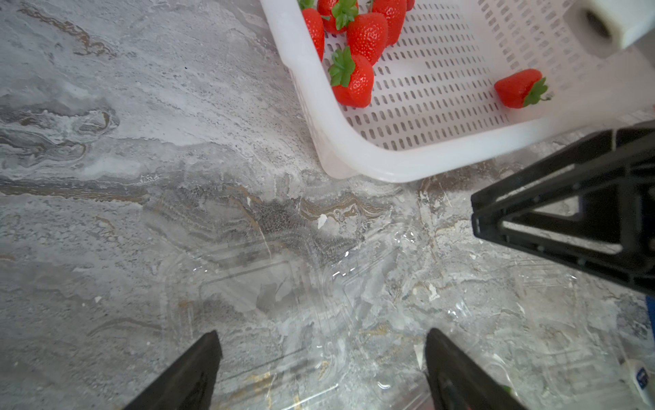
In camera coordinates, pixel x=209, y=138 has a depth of 18.8 cm.
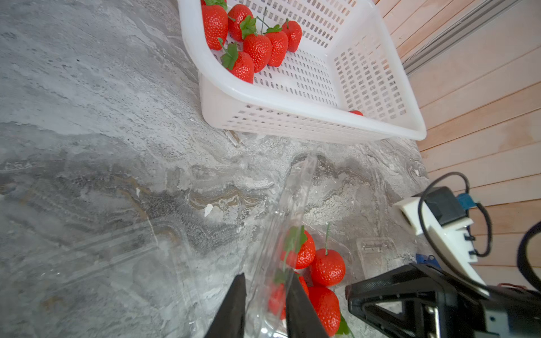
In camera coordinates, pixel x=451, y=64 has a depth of 54.7 cm.
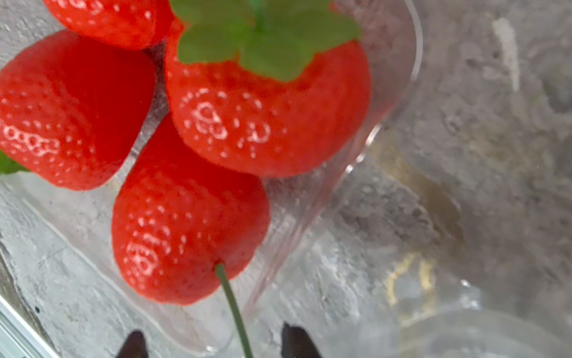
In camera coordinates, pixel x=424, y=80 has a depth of 10.1 cm.
